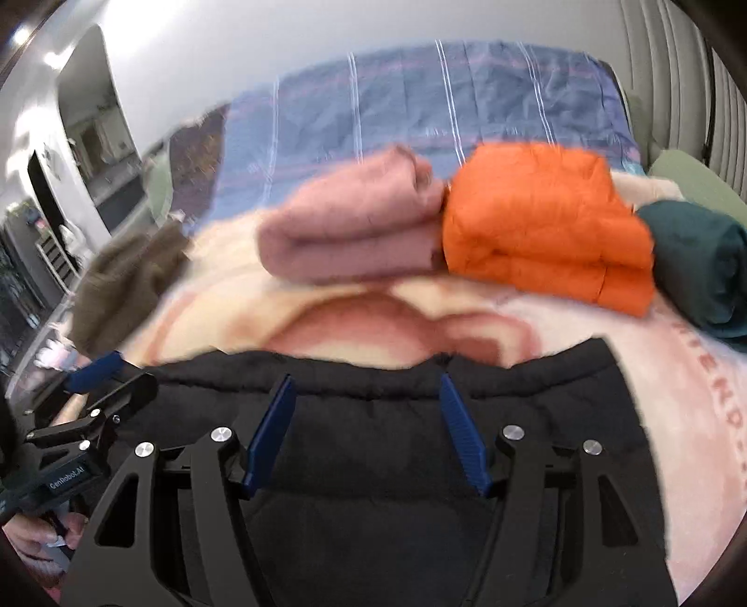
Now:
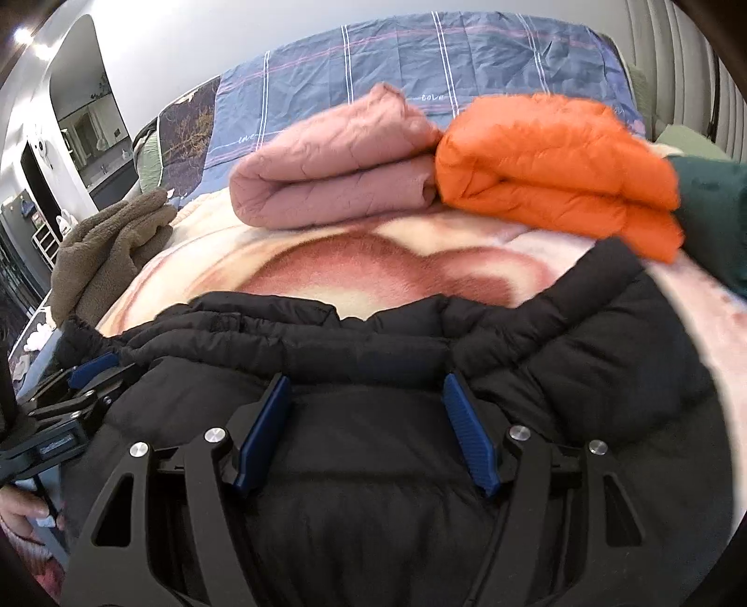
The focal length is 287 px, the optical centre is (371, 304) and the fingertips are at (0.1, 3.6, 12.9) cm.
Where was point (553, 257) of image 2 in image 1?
[539, 319]
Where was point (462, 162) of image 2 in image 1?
[466, 240]
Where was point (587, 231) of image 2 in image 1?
[570, 293]
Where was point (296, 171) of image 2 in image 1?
[320, 232]
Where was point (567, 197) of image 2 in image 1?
[555, 266]
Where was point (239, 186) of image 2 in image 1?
[267, 240]
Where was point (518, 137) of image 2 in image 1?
[514, 215]
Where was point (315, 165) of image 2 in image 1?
[337, 228]
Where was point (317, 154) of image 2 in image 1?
[339, 218]
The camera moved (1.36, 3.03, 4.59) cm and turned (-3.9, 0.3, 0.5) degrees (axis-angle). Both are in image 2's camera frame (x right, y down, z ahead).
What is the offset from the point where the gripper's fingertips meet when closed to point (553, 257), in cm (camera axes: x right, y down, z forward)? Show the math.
In image 1: (539, 319)
Lens distortion: too large to triangulate
Depth by eye ~ 16.7 cm
Right of the camera ~ 12.6 cm
Down from the camera ~ -3.3 cm
Offset = (right, down, depth) - fingertips = (12.6, -3.3, 16.7) - (0.1, 3.6, 12.9) = (12.5, -6.9, 3.8) cm
Is that point where the fingertips would close? no
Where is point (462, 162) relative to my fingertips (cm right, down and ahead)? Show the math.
In image 1: (466, 240)
Lens distortion: too large to triangulate
Depth by eye ~ 18.8 cm
Right of the camera ~ 6.8 cm
Down from the camera ~ -10.6 cm
Offset = (right, down, depth) - fingertips = (6.8, -10.6, 18.8) - (0.1, 3.6, 12.9) = (6.7, -14.2, 5.9) cm
Is that point where the fingertips would close? no
